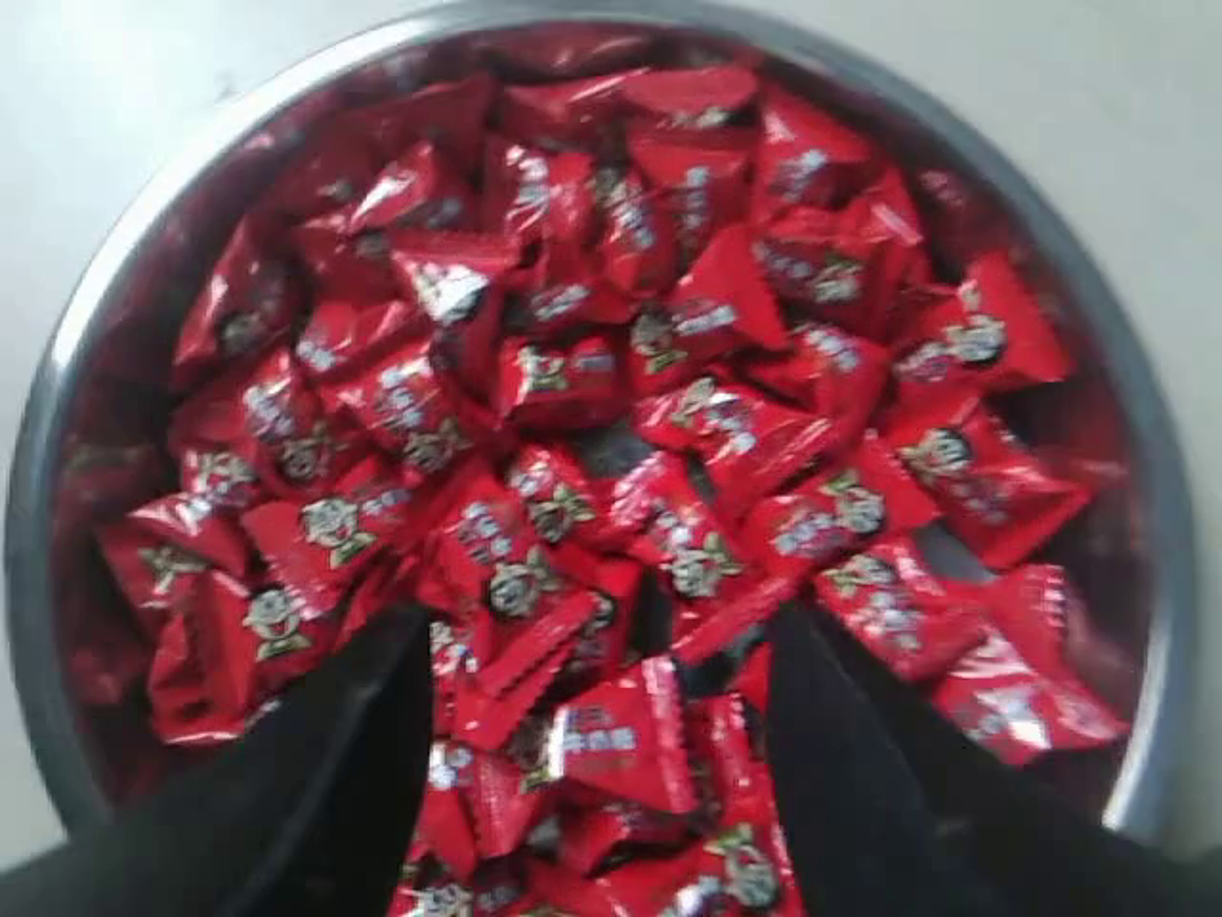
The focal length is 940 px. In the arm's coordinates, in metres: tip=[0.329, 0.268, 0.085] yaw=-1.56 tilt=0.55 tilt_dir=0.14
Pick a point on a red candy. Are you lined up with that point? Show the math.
Red candy: pixel (1003, 501)
Spot straight below the gripper: (625, 641)
Error right in the picture ≈ 0.079 m
Error up in the picture ≈ 0.030 m
Picture right, in the arm's axes = (cos(yaw), sin(yaw)) = (cos(-1.56), sin(-1.56)) = (0.011, -1.000)
Picture up, in the arm's axes = (-sin(yaw), cos(yaw)) = (1.000, 0.011)
Move = error right × picture right + error up × picture up = 0.079 × (0.011, -1.000) + 0.030 × (1.000, 0.011) = (0.031, -0.079) m
Target = tip + move = (0.329, 0.268) + (0.031, -0.079) = (0.360, 0.189) m
Length of the move = √(0.031² + (-0.079)²) = 0.085 m
Lined up (within 0.02 m)? 0.085 ≥ 0.02, so no
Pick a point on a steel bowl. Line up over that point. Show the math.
Steel bowl: pixel (90, 463)
Spot straight below the gripper: (625, 641)
Error right in the picture ≈ -0.112 m
Error up in the picture ≈ 0.034 m
Picture right, in the arm's axes = (cos(yaw), sin(yaw)) = (cos(-1.56), sin(-1.56)) = (0.011, -1.000)
Picture up, in the arm's axes = (-sin(yaw), cos(yaw)) = (1.000, 0.011)
Move = error right × picture right + error up × picture up = -0.112 × (0.011, -1.000) + 0.034 × (1.000, 0.011) = (0.033, 0.112) m
Target = tip + move = (0.329, 0.268) + (0.033, 0.112) = (0.362, 0.380) m
Length of the move = √(0.033² + 0.112²) = 0.117 m
Lined up to begin with (within 0.02 m)? 0.117 ≥ 0.02, so no
